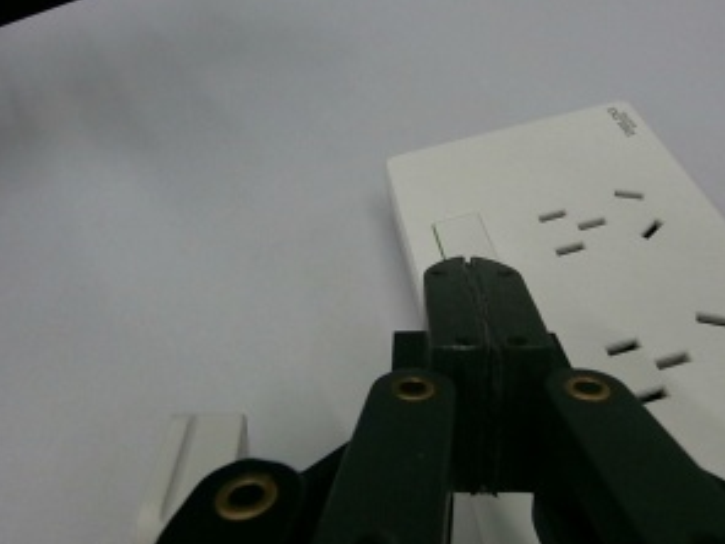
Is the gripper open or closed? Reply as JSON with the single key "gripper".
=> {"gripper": "closed"}
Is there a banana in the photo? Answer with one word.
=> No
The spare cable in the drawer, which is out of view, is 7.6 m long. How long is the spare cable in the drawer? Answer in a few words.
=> 7.6 m
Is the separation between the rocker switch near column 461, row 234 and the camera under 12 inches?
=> yes
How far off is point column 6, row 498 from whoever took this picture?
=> about 6.2 inches
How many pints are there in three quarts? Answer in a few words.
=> Six pints
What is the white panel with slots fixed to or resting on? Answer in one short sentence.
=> The white panel is on a plain, pale surface.
